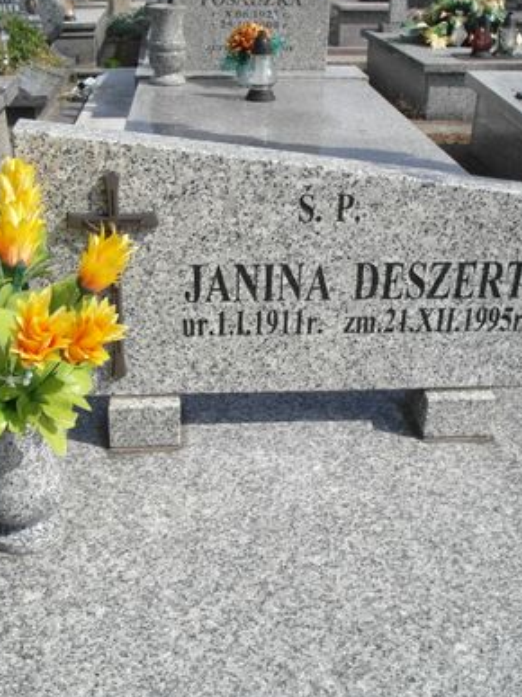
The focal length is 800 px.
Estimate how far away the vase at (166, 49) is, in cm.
301.3
